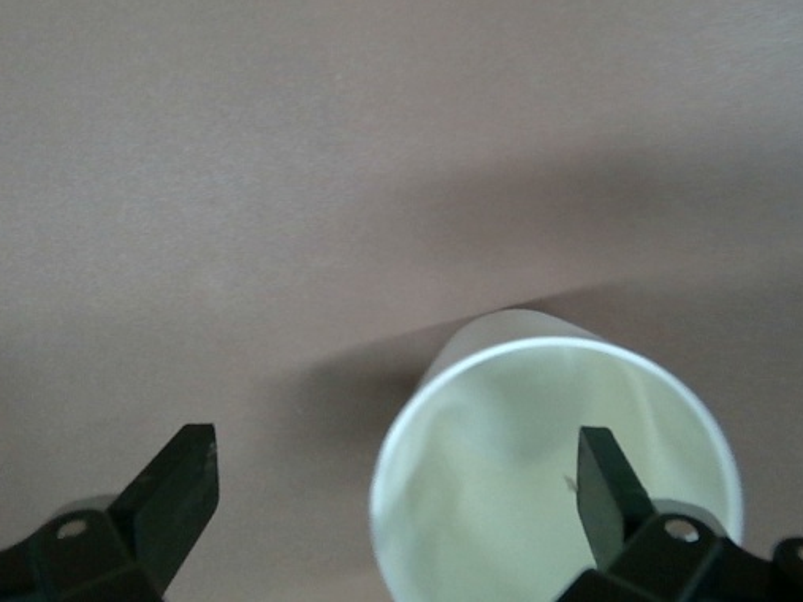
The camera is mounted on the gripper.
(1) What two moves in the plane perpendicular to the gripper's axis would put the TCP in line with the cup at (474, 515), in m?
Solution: right: 0.022, down: 0.027
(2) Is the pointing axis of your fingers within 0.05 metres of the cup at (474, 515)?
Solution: yes
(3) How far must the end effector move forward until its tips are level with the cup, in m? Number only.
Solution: 0.020
